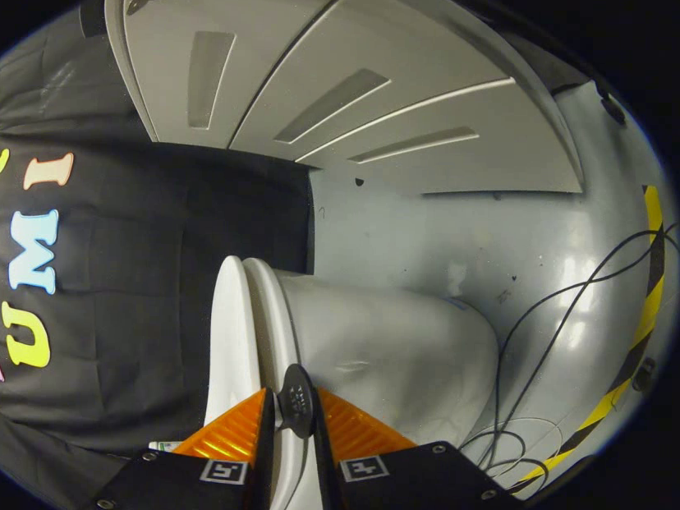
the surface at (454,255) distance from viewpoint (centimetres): 58.3
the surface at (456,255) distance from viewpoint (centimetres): 57.9
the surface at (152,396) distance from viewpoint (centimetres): 73.2
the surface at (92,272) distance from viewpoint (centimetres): 68.5
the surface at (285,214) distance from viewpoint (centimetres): 117.5
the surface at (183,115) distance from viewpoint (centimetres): 23.8
